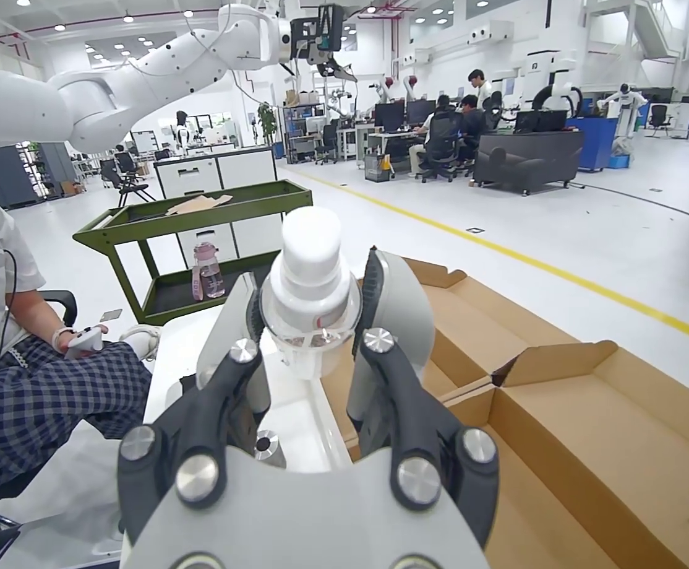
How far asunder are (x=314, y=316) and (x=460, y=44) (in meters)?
8.640

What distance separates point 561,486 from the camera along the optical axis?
12.14 inches

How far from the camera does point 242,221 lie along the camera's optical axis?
6.779 ft

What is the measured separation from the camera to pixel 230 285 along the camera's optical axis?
3.958 feet

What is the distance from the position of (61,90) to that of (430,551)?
0.676 metres

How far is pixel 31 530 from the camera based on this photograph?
49.2cm

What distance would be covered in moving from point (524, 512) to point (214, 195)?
1.266 meters

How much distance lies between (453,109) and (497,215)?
8.628ft

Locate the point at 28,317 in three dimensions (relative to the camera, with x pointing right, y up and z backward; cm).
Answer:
(-77.0, -8.4, -63.7)

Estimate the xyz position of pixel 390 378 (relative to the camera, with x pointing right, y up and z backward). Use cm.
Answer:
(1.2, -2.5, -8.1)

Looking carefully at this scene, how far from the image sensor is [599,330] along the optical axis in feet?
4.755

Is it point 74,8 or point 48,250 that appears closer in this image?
point 48,250

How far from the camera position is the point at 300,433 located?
414 millimetres

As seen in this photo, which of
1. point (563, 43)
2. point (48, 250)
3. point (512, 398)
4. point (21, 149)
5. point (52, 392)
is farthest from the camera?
point (563, 43)

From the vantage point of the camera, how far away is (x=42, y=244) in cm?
322.2

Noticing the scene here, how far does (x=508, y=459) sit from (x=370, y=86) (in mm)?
7646

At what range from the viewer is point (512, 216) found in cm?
299.9

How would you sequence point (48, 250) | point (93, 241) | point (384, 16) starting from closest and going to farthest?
point (93, 241)
point (48, 250)
point (384, 16)

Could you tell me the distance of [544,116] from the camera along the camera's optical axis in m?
3.604

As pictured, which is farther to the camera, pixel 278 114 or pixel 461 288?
pixel 278 114

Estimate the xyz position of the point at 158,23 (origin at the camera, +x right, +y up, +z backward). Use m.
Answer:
(-4.014, 5.649, -5.660)

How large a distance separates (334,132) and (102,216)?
6.077 metres

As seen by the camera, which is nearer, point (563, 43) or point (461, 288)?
point (461, 288)
